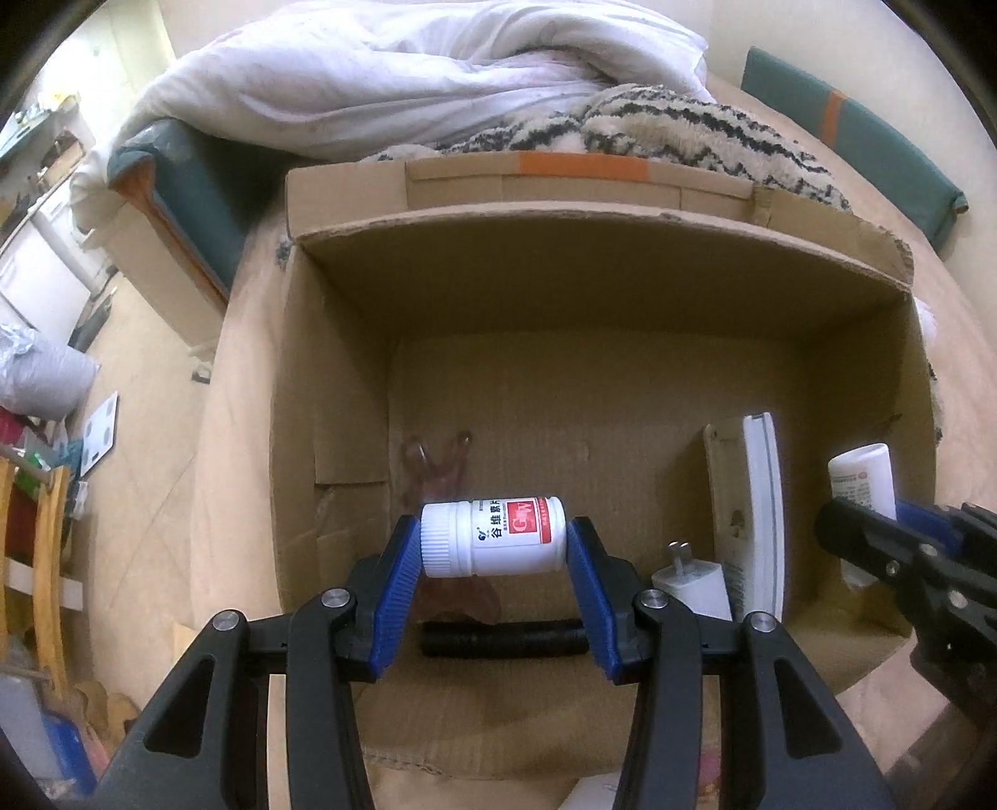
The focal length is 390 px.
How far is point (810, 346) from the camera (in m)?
0.191
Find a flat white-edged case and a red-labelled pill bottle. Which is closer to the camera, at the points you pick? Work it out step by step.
Flat white-edged case: at (761, 510), depth ≈ 14.8 cm
Red-labelled pill bottle: at (491, 537), depth ≈ 11.7 cm
Depths: 11.7 < 14.8
Answer: red-labelled pill bottle
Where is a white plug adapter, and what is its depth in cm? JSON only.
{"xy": [692, 582], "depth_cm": 14.8}
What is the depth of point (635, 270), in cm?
13.5
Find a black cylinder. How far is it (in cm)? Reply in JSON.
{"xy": [503, 637], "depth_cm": 17.5}
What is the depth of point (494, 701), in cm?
13.7
